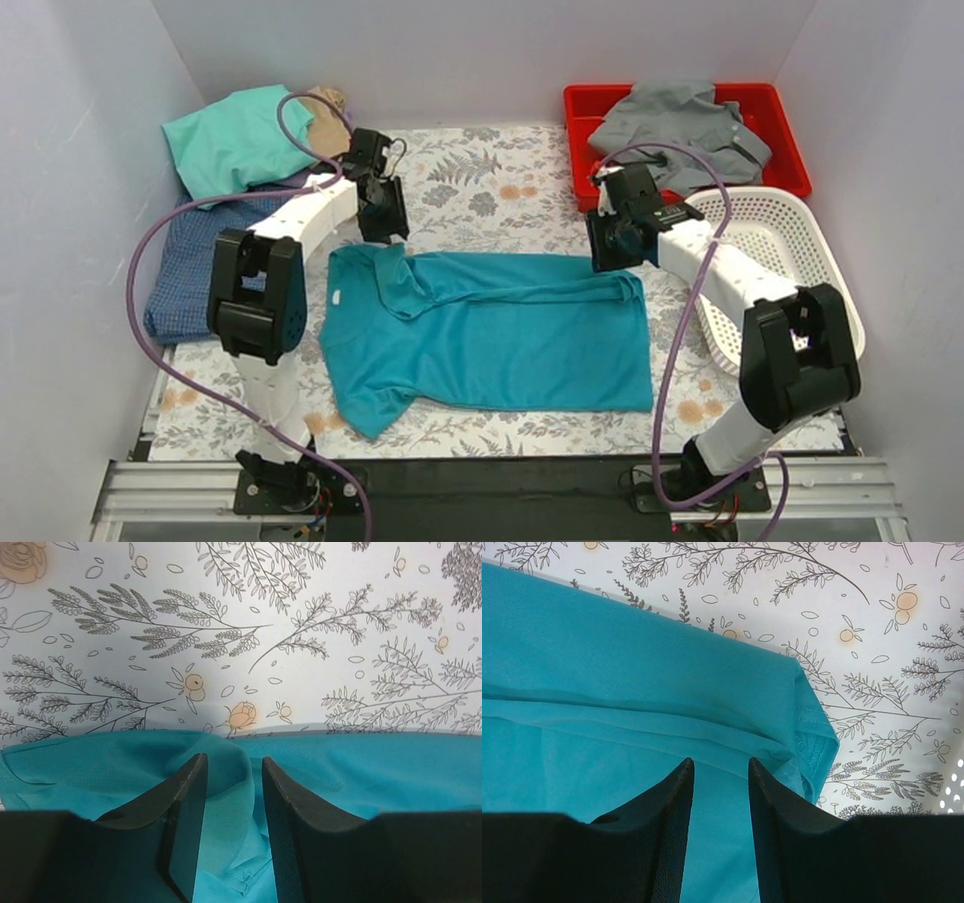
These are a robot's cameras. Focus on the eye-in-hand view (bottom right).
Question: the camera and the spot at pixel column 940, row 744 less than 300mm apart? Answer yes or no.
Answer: yes

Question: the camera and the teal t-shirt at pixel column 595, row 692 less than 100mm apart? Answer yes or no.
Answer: no

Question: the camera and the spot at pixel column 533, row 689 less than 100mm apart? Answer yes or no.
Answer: no

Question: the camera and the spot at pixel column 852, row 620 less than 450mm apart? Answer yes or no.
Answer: yes

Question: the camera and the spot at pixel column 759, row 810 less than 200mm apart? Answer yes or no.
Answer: yes

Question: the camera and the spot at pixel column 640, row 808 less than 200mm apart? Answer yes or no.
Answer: yes

